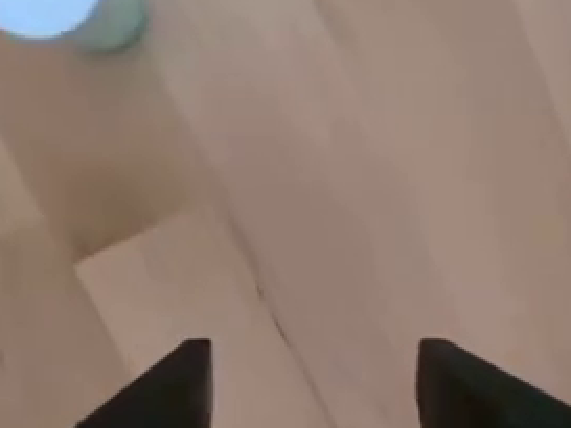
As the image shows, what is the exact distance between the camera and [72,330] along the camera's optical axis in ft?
0.632

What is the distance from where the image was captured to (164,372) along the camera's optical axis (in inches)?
3.50

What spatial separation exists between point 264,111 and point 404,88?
39 mm

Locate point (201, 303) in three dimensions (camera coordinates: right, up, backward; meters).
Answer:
(-0.024, -0.026, -0.194)

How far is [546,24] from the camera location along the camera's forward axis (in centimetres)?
18.8

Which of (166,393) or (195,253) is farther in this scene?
(195,253)

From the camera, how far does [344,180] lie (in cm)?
19.1

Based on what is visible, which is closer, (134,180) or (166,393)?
(166,393)

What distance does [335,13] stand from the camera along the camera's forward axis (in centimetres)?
18.4

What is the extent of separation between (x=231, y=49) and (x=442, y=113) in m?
0.060

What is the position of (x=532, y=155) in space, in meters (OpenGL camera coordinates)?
(0.069, 0.016, -0.193)

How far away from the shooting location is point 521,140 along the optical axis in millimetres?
192

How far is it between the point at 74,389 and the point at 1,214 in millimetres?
55

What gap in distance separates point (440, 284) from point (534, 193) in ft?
0.121

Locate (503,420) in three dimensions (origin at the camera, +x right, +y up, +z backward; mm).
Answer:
(24, -23, -75)

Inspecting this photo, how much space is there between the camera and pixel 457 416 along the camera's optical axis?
87mm

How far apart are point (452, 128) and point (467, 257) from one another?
0.122 feet

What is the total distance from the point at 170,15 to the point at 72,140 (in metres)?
0.043

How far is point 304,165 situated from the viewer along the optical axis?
7.46 inches

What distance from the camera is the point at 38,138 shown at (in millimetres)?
184
